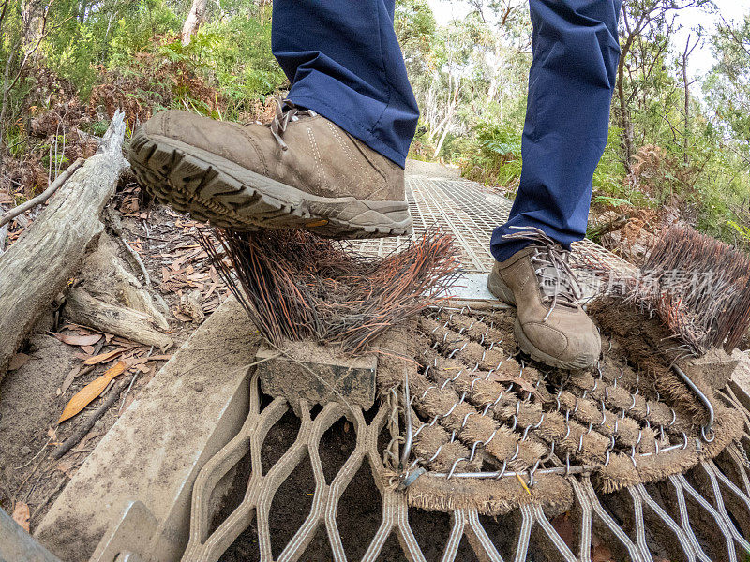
Determine the additional camera distance of the bare stick at column 90, row 421 over the hiking boot at column 270, row 174. Use millimeters.
105
For the log: distance between the bare stick at column 90, row 421 and the hiking boot at column 270, row 174, in millimeters?
374
how far apart the point at column 484, row 358 and the wire bristle brush at column 330, row 283
Use millimeters.
221
Depth estimate for the point at column 484, row 358, please. Use millimeters.
639
